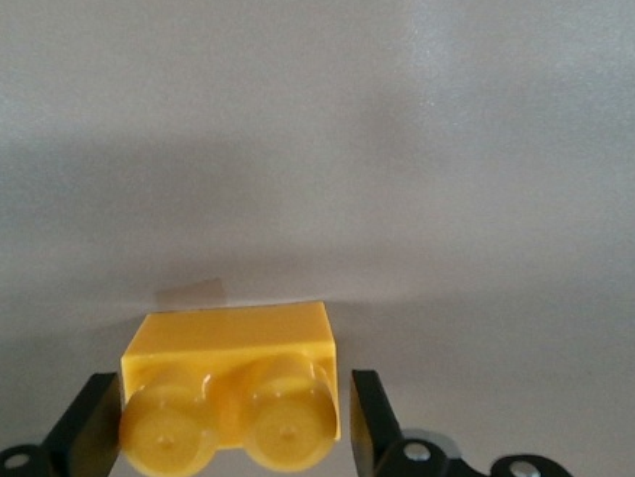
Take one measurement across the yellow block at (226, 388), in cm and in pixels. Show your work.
Real size: about 4.5 cm
Edges: (221, 310), (231, 447)
Apparent size = sqrt((231 - 221)^2 + (447 - 310)^2) = 137 px
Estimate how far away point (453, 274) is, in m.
0.198
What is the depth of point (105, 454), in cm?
14.3
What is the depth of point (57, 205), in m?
0.192
